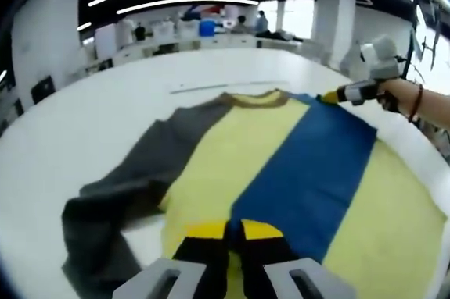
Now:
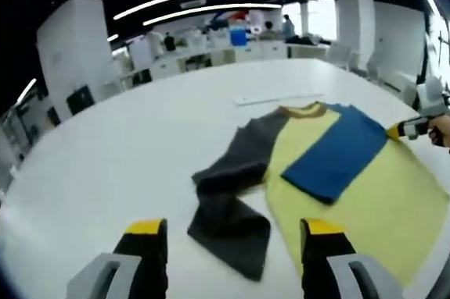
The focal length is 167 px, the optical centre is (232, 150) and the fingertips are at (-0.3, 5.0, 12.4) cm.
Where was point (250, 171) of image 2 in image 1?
[136, 192]
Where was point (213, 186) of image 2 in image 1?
[83, 214]
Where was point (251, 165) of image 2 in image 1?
[141, 184]
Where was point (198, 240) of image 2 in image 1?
[74, 284]
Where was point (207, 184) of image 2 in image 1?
[74, 210]
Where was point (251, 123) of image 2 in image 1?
[176, 115]
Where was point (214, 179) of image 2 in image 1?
[84, 202]
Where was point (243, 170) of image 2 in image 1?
[128, 190]
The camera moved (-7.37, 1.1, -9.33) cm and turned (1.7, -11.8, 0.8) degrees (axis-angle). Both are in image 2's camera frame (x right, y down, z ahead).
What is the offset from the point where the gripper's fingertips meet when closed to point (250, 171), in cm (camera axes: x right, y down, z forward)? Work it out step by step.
In image 1: (136, 192)
Lens distortion: too large to triangulate
Depth ≈ 21.7 cm
Right of the camera = (x − centre x) × depth / focal length = (250 − 232) × 21.7 / 167 = 2.3 cm
Down from the camera = (y − centre y) × depth / focal length = (171 − 150) × 21.7 / 167 = 2.7 cm
From the fingertips = (right, down, depth) − fingertips = (2.3, 2.7, 21.7) − (-0.3, 5.0, 12.4) = (2.6, -2.3, 9.3) cm
Between the fingers? no
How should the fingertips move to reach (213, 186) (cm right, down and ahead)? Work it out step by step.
In image 1: (83, 214)
Lens distortion: too large to triangulate
Depth ≈ 19.6 cm
Right of the camera ≈ -2.3 cm
Down from the camera ≈ 4.4 cm
From the fingertips = (right, down, depth) − fingertips = (-2.3, 4.4, 19.6) − (-0.3, 5.0, 12.4) = (-2.0, -0.6, 7.2) cm
Between the fingers? no
